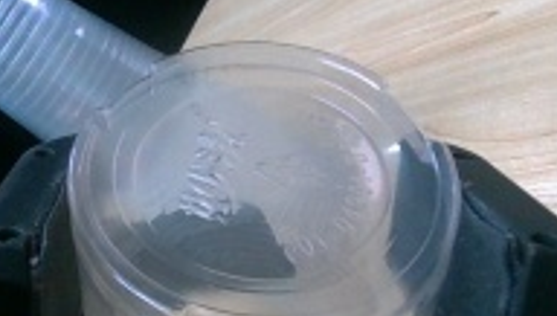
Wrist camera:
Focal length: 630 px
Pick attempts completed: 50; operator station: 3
**Question:** Please tell me the depth of pixel <242, 297> as seen from the camera. [centimetres]
**Answer:** 7.8 centimetres

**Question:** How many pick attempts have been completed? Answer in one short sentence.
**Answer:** 50 pick attempts have been completed.

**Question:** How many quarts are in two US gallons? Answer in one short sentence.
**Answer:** There are eight quarts in two US gallons.

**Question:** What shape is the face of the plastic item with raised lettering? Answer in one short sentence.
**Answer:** Its face is round.

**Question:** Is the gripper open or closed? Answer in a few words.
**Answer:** Open, with its fingers apart.

**Question:** what depth is the cup at <262, 273> at
[centimetres]
**Answer:** 8.2 centimetres

**Question:** How far from the camera would you say pixel <500, 50> is, in centimetres?
**Answer:** 28.2 centimetres

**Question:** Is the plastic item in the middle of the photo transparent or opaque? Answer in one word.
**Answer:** Transparent

**Question:** Is pixel <4, 253> more distant from the camera than 10 centimetres? (Y/N)
**Answer:** N

